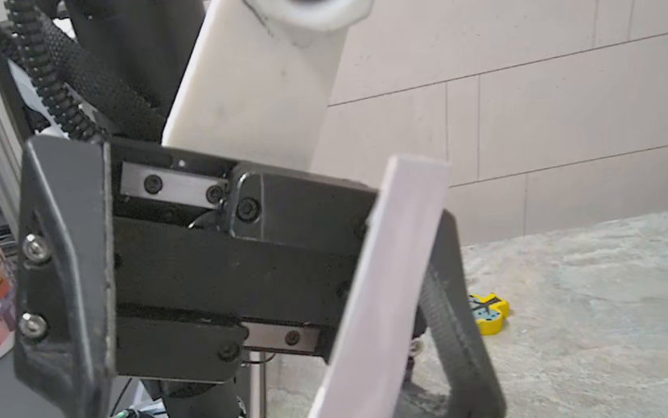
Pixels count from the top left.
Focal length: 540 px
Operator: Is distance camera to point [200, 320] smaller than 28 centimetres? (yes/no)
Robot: yes
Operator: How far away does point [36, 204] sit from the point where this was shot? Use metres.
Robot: 0.132 metres
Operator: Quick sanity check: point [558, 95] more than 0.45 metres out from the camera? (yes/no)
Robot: yes
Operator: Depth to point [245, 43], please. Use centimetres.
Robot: 16.1 centimetres
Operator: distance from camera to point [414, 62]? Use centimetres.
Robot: 67.6 centimetres
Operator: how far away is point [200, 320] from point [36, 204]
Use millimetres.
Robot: 63 millimetres
